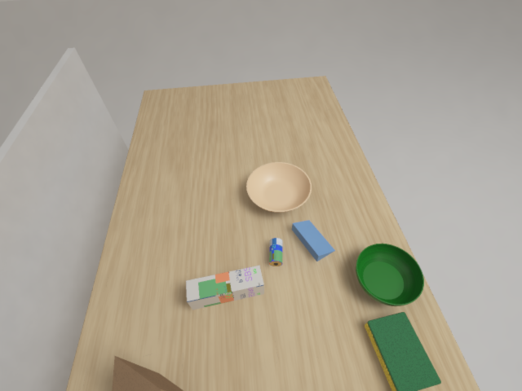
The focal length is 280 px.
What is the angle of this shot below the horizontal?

52 degrees.

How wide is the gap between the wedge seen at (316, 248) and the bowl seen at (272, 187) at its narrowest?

0.027 m.

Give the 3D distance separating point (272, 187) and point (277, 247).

0.171 m.

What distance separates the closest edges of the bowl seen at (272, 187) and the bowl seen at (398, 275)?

0.150 m.

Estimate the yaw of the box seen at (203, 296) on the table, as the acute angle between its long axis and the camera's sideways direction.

12 degrees.

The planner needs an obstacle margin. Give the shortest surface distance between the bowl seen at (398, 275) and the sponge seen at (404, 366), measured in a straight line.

0.009 m.

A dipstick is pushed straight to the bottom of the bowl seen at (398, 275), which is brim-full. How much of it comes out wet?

0.035 m.

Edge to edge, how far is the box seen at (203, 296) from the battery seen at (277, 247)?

0.026 m.

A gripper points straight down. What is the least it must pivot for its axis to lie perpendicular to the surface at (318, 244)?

29 degrees.

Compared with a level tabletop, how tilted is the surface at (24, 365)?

90 degrees.

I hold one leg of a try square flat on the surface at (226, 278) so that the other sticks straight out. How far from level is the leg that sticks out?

90 degrees.

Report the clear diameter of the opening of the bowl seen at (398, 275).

0.112 m.

